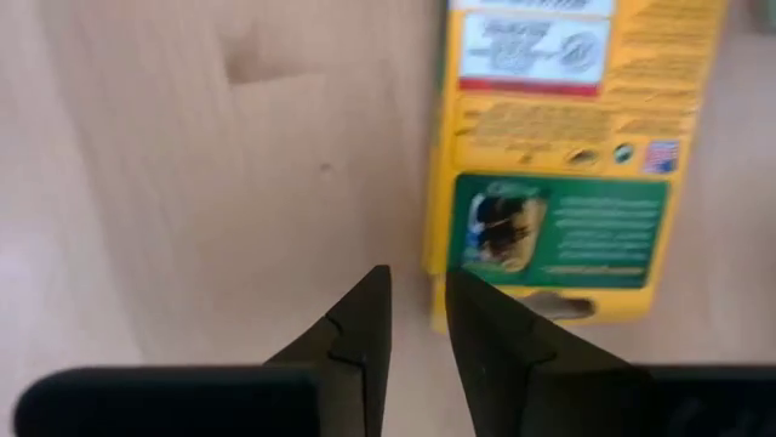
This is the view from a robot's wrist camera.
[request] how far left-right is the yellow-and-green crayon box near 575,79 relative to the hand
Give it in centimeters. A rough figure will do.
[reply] Roughly 4 centimeters right.
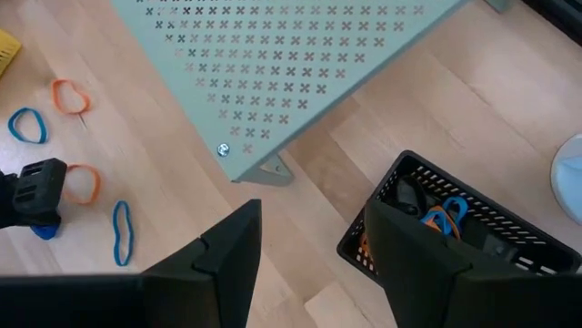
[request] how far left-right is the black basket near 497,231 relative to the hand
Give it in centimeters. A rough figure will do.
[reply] Roughly 19 centimeters right.
